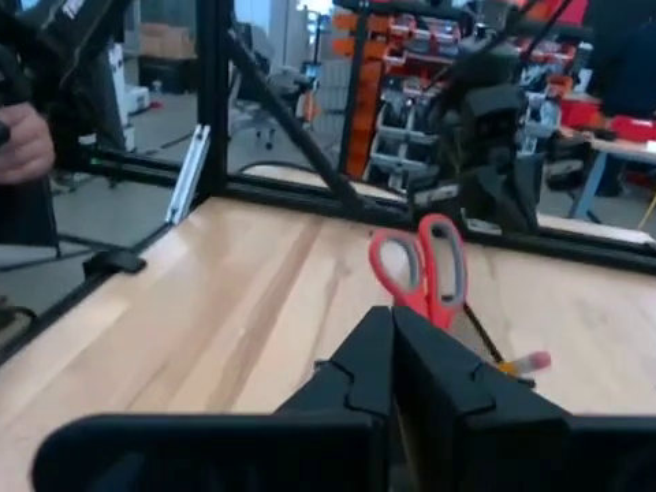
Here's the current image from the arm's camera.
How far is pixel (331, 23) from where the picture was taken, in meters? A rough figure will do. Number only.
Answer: 2.35
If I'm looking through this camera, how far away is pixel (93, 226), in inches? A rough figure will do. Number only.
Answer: 91
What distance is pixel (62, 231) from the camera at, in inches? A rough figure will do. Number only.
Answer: 88
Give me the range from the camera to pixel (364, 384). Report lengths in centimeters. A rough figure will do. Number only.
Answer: 7
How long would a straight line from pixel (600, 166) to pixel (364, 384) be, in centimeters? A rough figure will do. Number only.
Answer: 263
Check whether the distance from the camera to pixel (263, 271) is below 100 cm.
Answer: Yes
